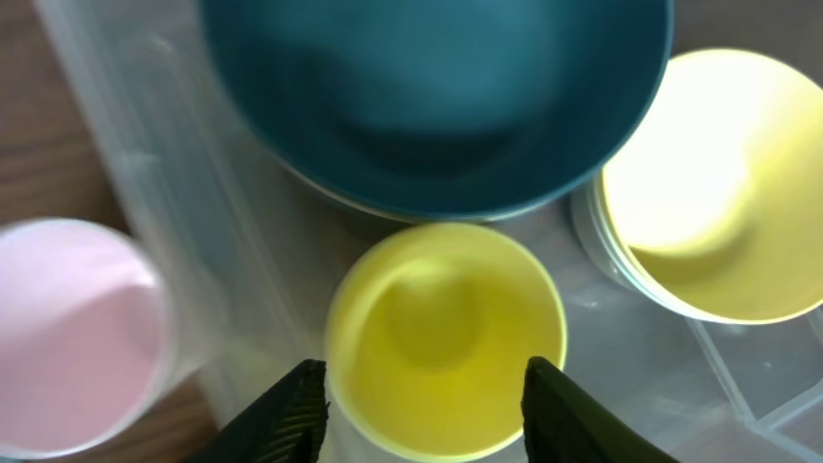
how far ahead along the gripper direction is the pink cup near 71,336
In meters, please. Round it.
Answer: Around 0.07 m.
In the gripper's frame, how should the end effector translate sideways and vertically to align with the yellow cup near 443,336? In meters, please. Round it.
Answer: 0.01 m to the right, 0.06 m down.
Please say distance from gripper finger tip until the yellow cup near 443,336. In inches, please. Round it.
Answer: Around 4 in.
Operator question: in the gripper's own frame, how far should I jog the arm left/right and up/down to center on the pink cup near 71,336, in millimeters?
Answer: 144 mm to the left, 44 mm down.
